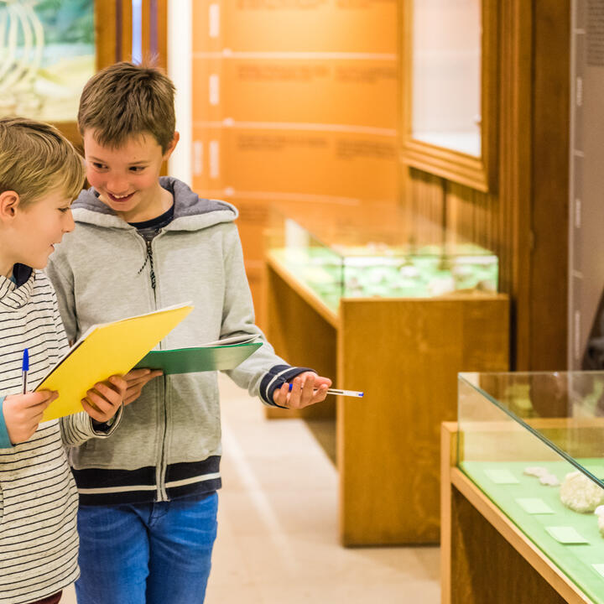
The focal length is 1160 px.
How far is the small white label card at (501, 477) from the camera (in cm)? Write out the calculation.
Edge pixels: (483, 470), (518, 482)
Physical size ≈ 9.4 cm
Size in the image = √((518 − 483)² + (482 − 470)²) = 37 px
Depth = focal length × physical size ÷ size in the image = 1160 × 9.4 ÷ 37 = 294.7 cm
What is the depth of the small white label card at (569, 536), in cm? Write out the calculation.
Edge pixels: (546, 527), (587, 543)
Physical size ≈ 9.8 cm
Size in the image = √((587 − 546)² + (543 − 527)²) = 44 px
Depth = focal length × physical size ÷ size in the image = 1160 × 9.8 ÷ 44 = 258.4 cm
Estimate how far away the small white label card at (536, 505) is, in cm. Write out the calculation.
Edge pixels: (516, 498), (553, 513)
Physical size ≈ 9.3 cm
Size in the image = √((553 − 516)² + (513 − 498)²) = 40 px
Depth = focal length × physical size ÷ size in the image = 1160 × 9.3 ÷ 40 = 269.7 cm
